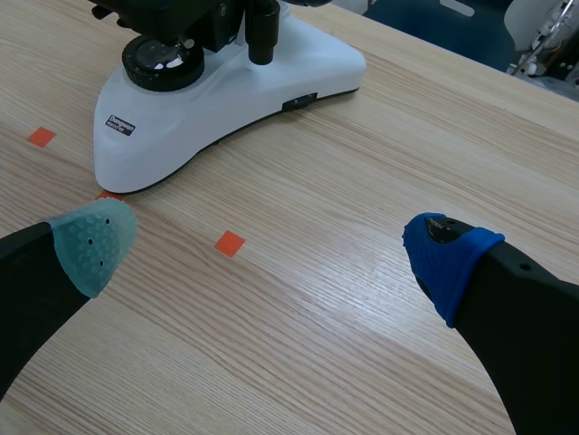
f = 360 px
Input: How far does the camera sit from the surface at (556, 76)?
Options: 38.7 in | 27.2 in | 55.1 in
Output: 55.1 in
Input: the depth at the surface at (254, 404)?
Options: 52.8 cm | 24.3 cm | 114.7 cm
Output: 24.3 cm
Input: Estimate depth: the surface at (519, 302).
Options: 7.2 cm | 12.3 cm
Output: 7.2 cm
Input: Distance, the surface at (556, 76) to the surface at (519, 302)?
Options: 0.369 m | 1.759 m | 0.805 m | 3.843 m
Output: 1.759 m
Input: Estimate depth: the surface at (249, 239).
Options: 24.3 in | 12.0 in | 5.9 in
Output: 12.0 in
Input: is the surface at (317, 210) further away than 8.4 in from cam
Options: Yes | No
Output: Yes
